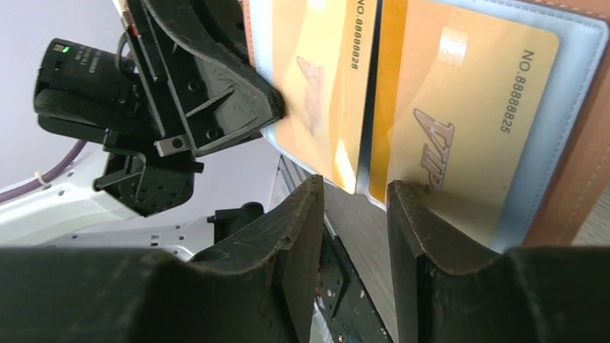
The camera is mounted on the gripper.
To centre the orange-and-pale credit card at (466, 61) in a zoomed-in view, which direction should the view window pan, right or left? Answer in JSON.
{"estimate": "right"}

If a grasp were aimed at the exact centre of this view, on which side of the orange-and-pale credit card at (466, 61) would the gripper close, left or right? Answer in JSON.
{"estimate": "left"}

